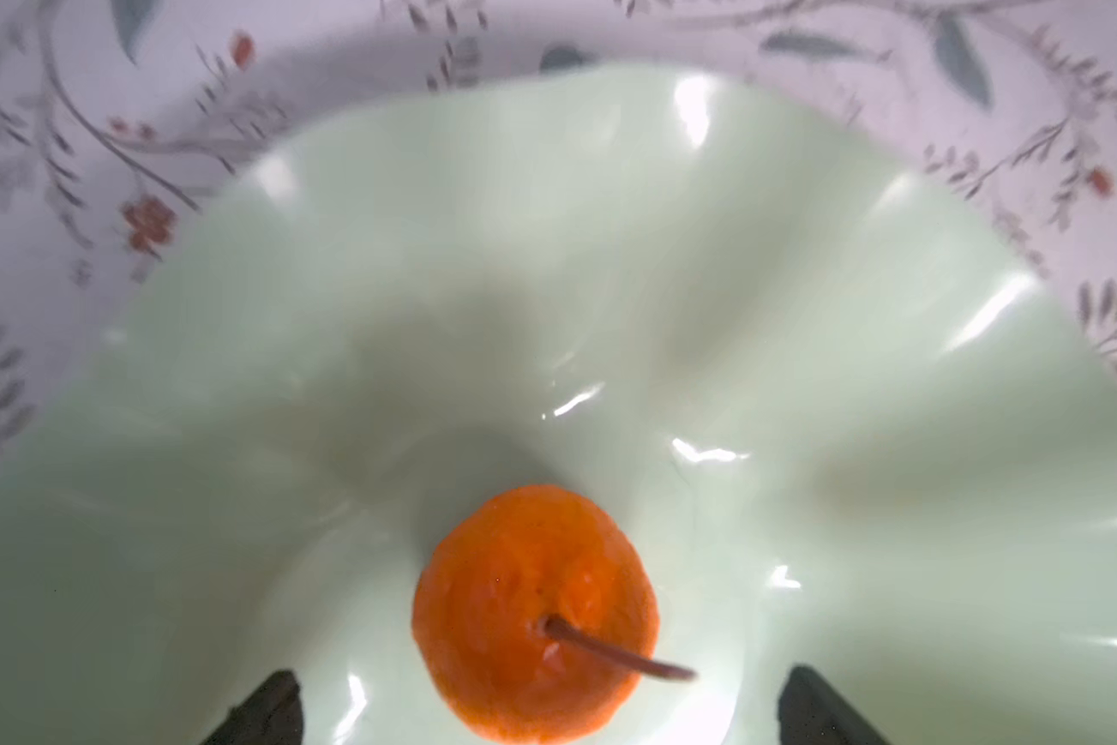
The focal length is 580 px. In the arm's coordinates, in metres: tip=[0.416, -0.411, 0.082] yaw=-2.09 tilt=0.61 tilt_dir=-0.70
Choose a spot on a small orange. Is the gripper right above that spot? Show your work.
Small orange: pixel (535, 559)
Spot straight below the gripper: (523, 670)
Offset right in the image ≈ 0.003 m
Offset up in the image ≈ 0.018 m
Image right, in the arm's axes = (cos(yaw), sin(yaw)) = (cos(-2.09), sin(-2.09)) = (-0.496, -0.868)
Image up, in the arm's axes = (-sin(yaw), cos(yaw)) = (0.868, -0.496)
Move = offset right × image right + offset up × image up = 0.003 × (-0.496, -0.868) + 0.018 × (0.868, -0.496) = (0.014, -0.012) m
Target = tip + move = (0.416, -0.411) + (0.014, -0.012) = (0.430, -0.423) m
Distance to move = √(0.014² + (-0.012)²) = 0.018 m
Lined up (within 0.02 m)? 0.018 < 0.02, so yes
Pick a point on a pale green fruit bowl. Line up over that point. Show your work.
Pale green fruit bowl: pixel (615, 284)
Spot straight below the gripper: (523, 670)
Offset right in the image ≈ 0.023 m
Offset up in the image ≈ 0.073 m
Image right, in the arm's axes = (cos(yaw), sin(yaw)) = (cos(-2.09), sin(-2.09)) = (-0.496, -0.868)
Image up, in the arm's axes = (-sin(yaw), cos(yaw)) = (0.868, -0.496)
Move = offset right × image right + offset up × image up = 0.023 × (-0.496, -0.868) + 0.073 × (0.868, -0.496) = (0.052, -0.056) m
Target = tip + move = (0.416, -0.411) + (0.052, -0.056) = (0.468, -0.467) m
Distance to move = √(0.052² + (-0.056)²) = 0.076 m
Lined up to begin with (within 0.02 m)? 0.076 ≥ 0.02, so no
